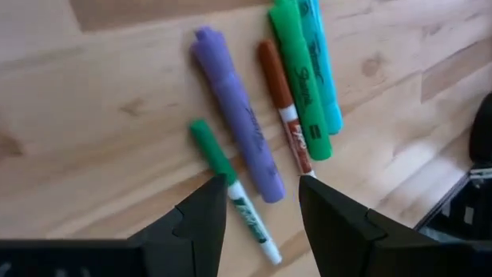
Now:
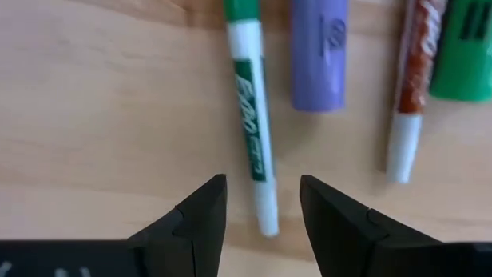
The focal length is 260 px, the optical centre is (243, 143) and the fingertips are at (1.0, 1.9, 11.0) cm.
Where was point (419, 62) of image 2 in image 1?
[303, 153]
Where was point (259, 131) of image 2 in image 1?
[256, 222]
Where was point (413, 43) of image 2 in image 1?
[297, 147]
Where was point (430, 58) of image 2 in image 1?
[305, 149]
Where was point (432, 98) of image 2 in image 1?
[313, 162]
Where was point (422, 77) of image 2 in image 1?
[306, 157]
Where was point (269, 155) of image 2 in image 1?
[263, 228]
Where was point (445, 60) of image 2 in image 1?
[311, 148]
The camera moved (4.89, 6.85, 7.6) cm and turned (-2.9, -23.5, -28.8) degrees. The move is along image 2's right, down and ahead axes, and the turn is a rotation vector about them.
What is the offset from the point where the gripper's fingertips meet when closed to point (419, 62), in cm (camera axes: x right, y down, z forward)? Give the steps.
In image 1: (303, 153)
Lens distortion: small
Without the rotation = (303, 153) rotated by (2.9, 23.5, 28.8) degrees = (417, 204)
Parallax in y = 204 − 62 = 142 px
Pixels from centre = 204 − 143 = 61 px
Depth = (focal length × move down − pixels from centre × move ahead) ÷ parallax = (260 × 6.85 − 61 × 7.6) ÷ 142 = (1781 − 463.6) ÷ 142 = 1317.4 ÷ 142 = 9.3 cm
Right of the camera = (x − centre x) × depth ÷ focal length = (419 − 243) × 9.3 ÷ 260 = 6.3 cm
Down from the camera = (y − centre y) × depth ÷ focal length = (62 − 143) × 9.3 ÷ 260 = -2.9 cm
From the fingertips = (right, down, depth) − fingertips = (6.3, -2.9, 9.3) − (1.0, 1.9, 11.0) = (5.3, -4.8, -1.7) cm
Between the fingers? no
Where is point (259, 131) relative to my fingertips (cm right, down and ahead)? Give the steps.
In image 1: (256, 222)
Lens distortion: small
Without the rotation = (256, 222) rotated by (2.9, 23.5, 28.8) degrees = (324, 237)
Parallax in y = 237 − 131 = 106 px
Pixels from centre = 237 − 143 = 94 px
Depth = (focal length × move down − pixels from centre × move ahead) ÷ parallax = (260 × 6.85 − 94 × 7.6) ÷ 106 = (1781 − 714.4) ÷ 106 = 1066.6 ÷ 106 = 10.1 cm
Right of the camera = (x − centre x) × depth ÷ focal length = (259 − 243) × 10.1 ÷ 260 = 0.6 cm
Down from the camera = (y − centre y) × depth ÷ focal length = (131 − 143) × 10.1 ÷ 260 = -0.5 cm
From the fingertips = (right, down, depth) − fingertips = (0.6, -0.5, 10.1) − (1.0, 1.9, 11.0) = (-0.4, -2.4, -0.9) cm
Between the fingers? no
